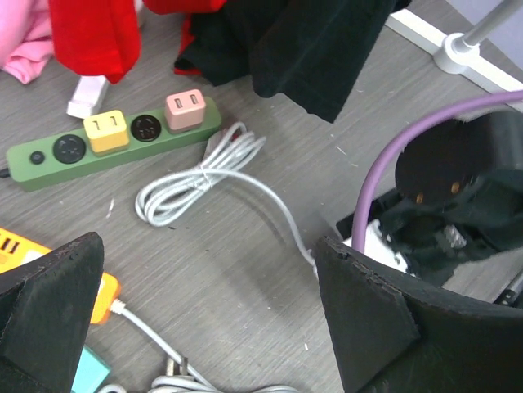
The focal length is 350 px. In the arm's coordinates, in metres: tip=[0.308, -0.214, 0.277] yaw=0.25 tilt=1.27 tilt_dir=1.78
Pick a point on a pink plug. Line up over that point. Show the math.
Pink plug: at (186, 106)
Going straight down, the gripper lands at: (181, 304)
Gap right in the image: about -0.006 m
Gap up in the image: about 0.196 m
Image right, in the arm's axes = (cos(yaw), sin(yaw)) = (cos(0.25), sin(0.25)) = (0.969, 0.247)
Image up, in the arm's axes = (-sin(yaw), cos(yaw)) = (-0.247, 0.969)
Move = gap right * image right + gap up * image up = -0.006 * (0.969, 0.247) + 0.196 * (-0.247, 0.969) = (-0.054, 0.188) m
Goal = tip + move = (0.308, -0.214) + (-0.054, 0.188) = (0.254, -0.026) m
Length of the move = sqrt((-0.054)^2 + 0.188^2) = 0.196 m
Lined up already (within 0.02 m)? 0.196 >= 0.02, so no
